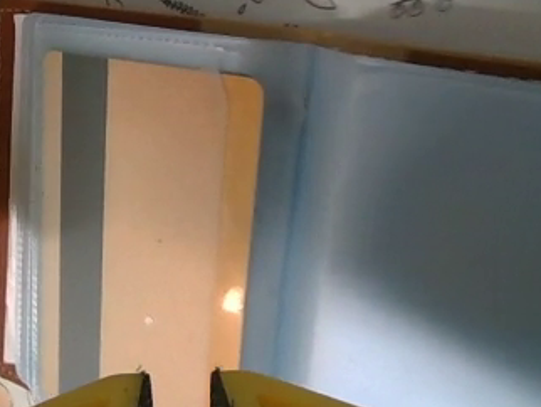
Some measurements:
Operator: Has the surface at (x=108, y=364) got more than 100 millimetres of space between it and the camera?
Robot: yep
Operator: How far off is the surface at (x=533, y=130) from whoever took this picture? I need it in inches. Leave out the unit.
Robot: 4.0
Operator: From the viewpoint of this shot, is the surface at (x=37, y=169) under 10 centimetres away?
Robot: nope
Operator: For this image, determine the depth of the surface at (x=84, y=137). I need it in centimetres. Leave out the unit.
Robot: 13.6
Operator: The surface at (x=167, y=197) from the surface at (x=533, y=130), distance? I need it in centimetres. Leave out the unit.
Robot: 6.6
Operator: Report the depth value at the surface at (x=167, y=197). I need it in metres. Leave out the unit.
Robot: 0.131
